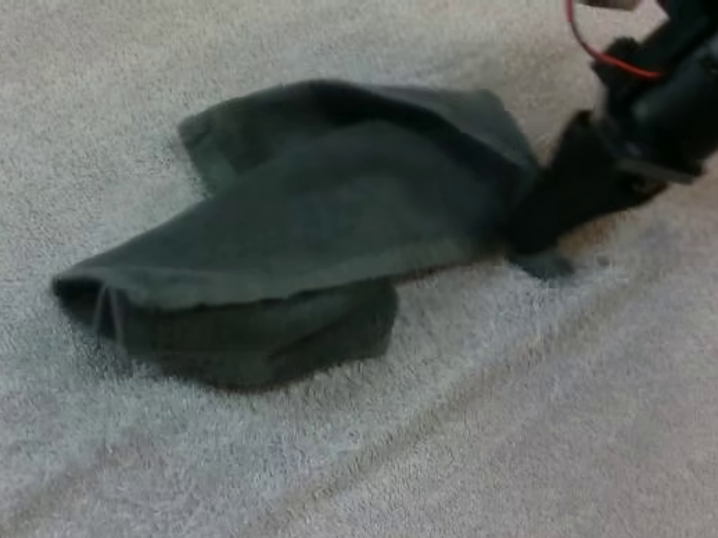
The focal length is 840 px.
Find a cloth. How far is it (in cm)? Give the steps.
Location: (348, 186)
Edges: (199, 115), (392, 323)
Size in pixels = √((392 − 199)² + (323 − 115)²) = 284 px
Actual size ≈ 13.7 cm
Depth = focal length × actual size / size in pixels = 840 × 13.7 / 284 = 40.5 cm
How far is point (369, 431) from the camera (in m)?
0.37
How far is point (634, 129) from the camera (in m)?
0.33
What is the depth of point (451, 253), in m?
0.40
